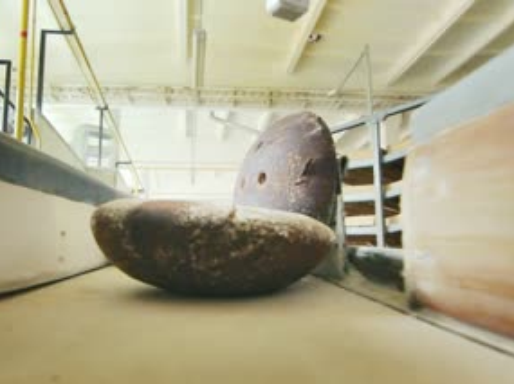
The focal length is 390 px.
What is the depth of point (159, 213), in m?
1.196
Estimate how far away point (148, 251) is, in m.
1.215
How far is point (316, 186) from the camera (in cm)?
160.2
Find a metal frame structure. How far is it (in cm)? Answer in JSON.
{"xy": [379, 157], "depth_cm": 240.1}
